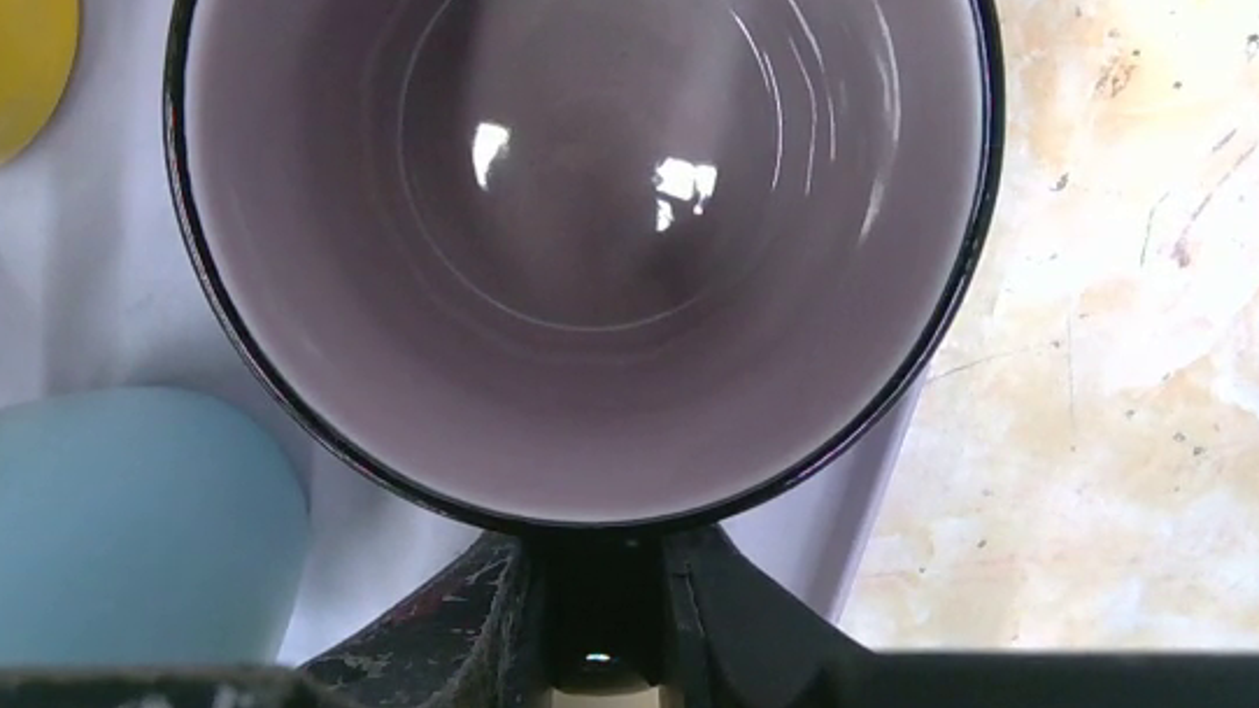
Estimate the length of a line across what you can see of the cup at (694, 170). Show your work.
True span ≈ 9.0 cm
Opposite edges: (171, 170), (997, 170)
Span in the image = 997 − 171 = 826 px
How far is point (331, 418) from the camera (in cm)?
10.6
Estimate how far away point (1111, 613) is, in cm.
21.1
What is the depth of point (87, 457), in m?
0.15
